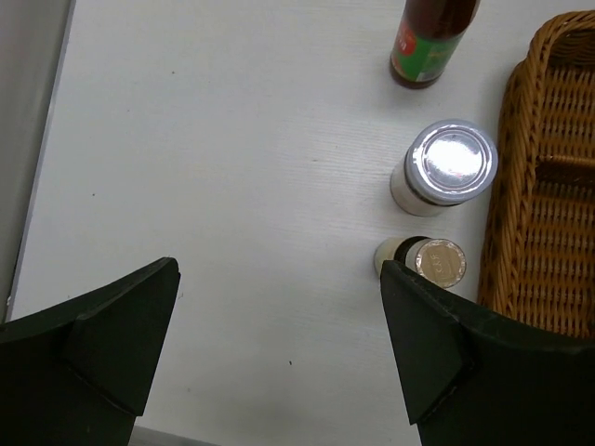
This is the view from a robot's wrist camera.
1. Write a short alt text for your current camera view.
A robot gripper above a white table with containers and a wicker basket.
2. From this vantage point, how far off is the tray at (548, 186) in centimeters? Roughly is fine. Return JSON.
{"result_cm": 33}
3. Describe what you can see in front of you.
Between two dark gripper fingers is a white tabletop with a few upright containers standing near a brown woven basket.
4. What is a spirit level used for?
It is used to check whether a surface is perfectly horizontal or vertical.
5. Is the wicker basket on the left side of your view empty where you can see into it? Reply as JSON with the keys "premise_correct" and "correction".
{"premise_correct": false, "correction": "The wicker basket is on the right side of the view, not the left."}
